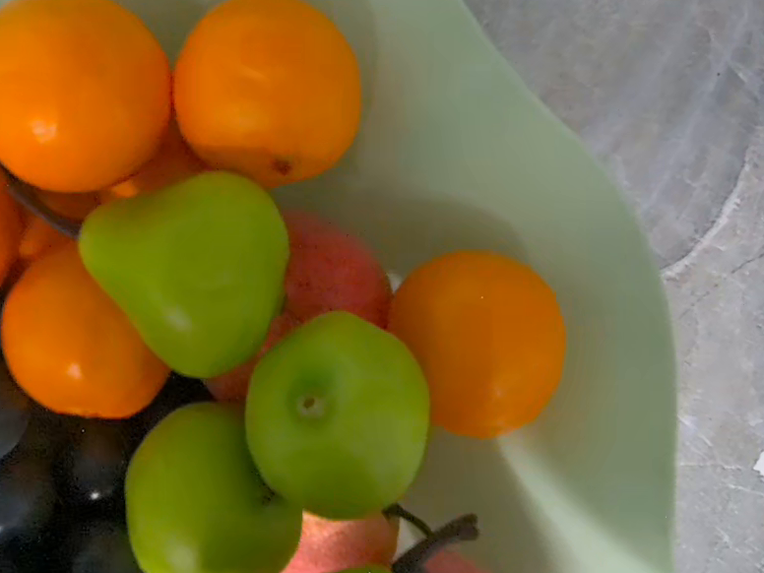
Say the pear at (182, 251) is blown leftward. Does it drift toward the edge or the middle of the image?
the edge

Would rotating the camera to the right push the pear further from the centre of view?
yes

